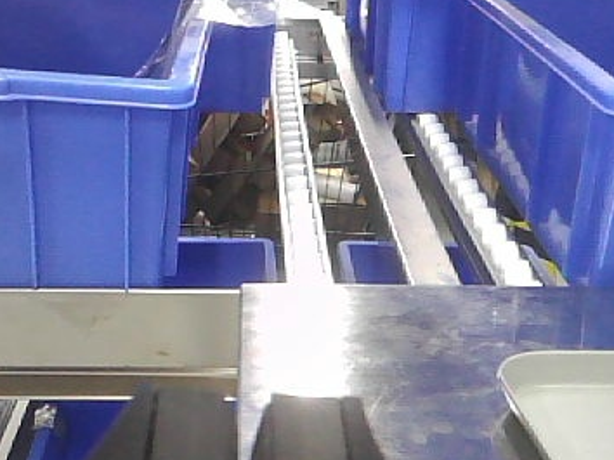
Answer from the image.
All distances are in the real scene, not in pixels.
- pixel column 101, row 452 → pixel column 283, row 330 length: 15.4 inches.
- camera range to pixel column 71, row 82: 20.1 inches.
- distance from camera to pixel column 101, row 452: 3.8 inches.
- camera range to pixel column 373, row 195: 30.5 inches.
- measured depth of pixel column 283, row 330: 19.2 inches.
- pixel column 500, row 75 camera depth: 31.9 inches.
